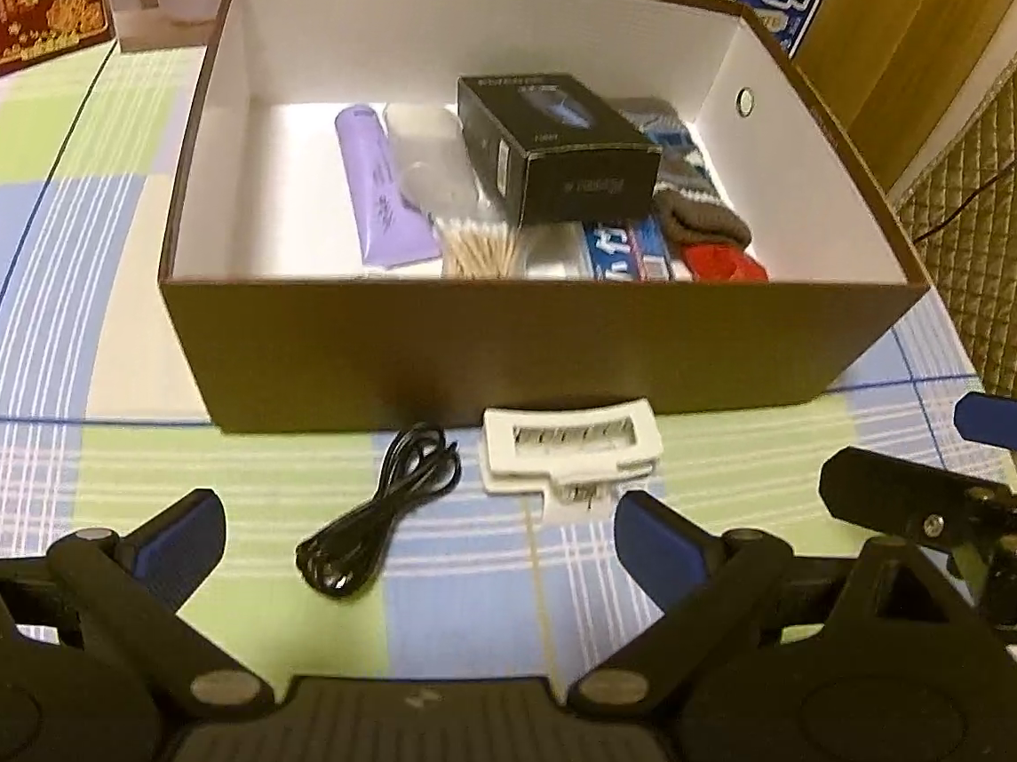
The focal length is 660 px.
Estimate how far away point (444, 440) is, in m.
0.308
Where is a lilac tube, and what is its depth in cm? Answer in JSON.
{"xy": [381, 192], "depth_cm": 37.4}
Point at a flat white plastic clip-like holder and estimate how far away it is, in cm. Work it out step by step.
Position in the image: (568, 454)
Edge pixels: (568, 411), (575, 521)
Size in the image = sqrt((575 - 568)^2 + (521 - 411)^2) = 110 px
Actual size ≈ 5.3 cm
Distance = focal length * actual size / size in the image = 660 * 5.3 / 110 = 31.8 cm
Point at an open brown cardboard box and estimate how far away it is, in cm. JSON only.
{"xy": [528, 352], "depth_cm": 26.3}
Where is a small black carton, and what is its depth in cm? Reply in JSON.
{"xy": [559, 147], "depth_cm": 31.7}
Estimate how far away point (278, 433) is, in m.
0.313
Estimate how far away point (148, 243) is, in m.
0.363
